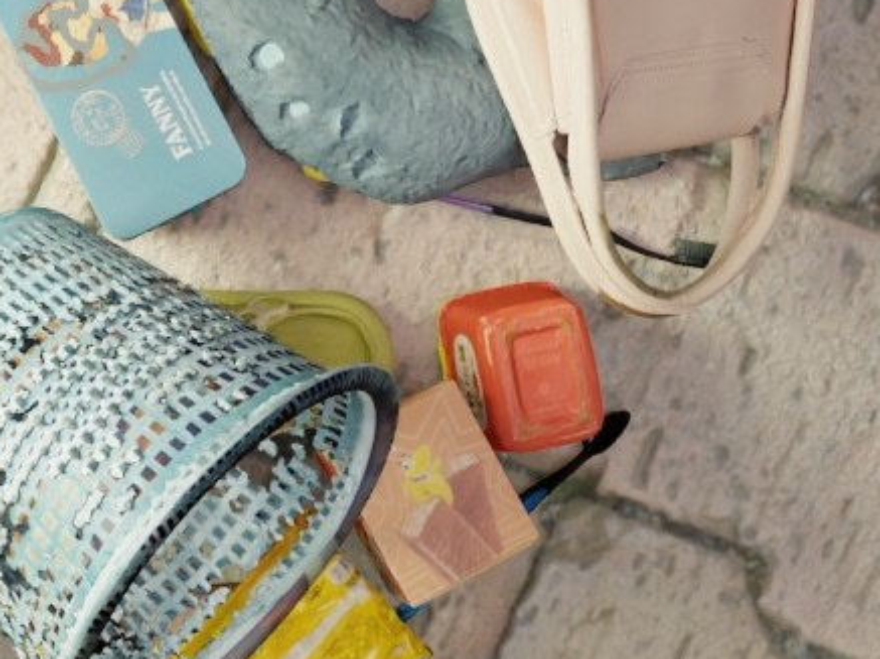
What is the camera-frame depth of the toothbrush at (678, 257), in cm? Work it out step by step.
Edge pixels: (439, 200), (714, 252)
Physical span across the view ≈ 15.9 cm
Span in the image = sqrt((714 - 439)^2 + (252 - 200)^2) = 280 px
Focal length ≈ 1850 px
Distance = focal length * physical span / span in the image = 1850 * 15.9 / 280 = 105.1 cm
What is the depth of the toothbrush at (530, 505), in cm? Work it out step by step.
Edge pixels: (400, 620), (628, 413)
Physical span across the view ≈ 17.4 cm
Span in the image = sqrt((628 - 400)^2 + (620 - 413)^2) = 308 px
Distance = focal length * physical span / span in the image = 1850 * 17.4 / 308 = 104.5 cm
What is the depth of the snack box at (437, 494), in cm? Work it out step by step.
Edge pixels: (401, 402), (491, 569)
Physical span across the view ≈ 10.2 cm
Span in the image = sqrt((491 - 401)^2 + (569 - 402)^2) = 190 px
Distance = focal length * physical span / span in the image = 1850 * 10.2 / 190 = 99.3 cm
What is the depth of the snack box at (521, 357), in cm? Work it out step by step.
Edge pixels: (523, 282), (523, 453)
Physical span across the view ≈ 9.4 cm
Span in the image = 453 - 282 = 171 px
Distance = focal length * physical span / span in the image = 1850 * 9.4 / 171 = 101.7 cm
